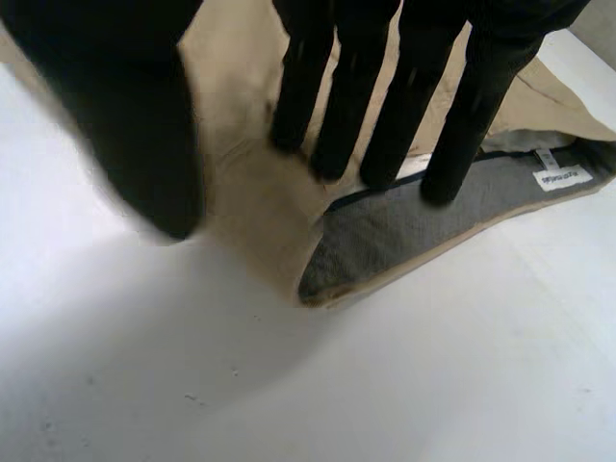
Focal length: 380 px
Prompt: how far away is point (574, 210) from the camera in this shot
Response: 26.1 centimetres

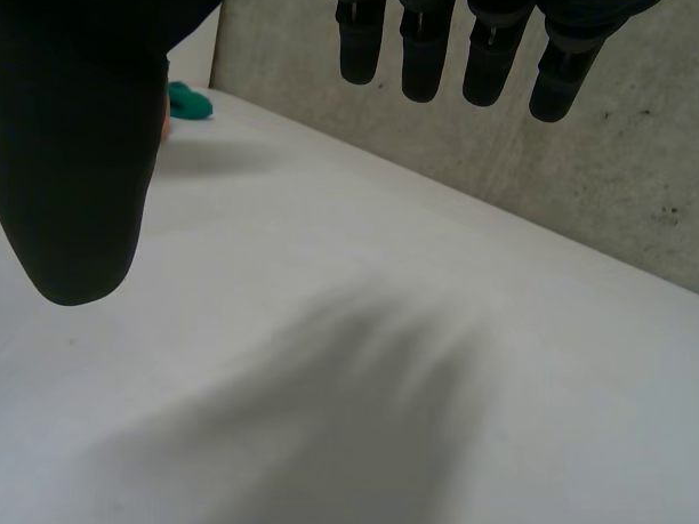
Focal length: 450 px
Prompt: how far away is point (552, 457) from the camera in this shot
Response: 21.1 centimetres

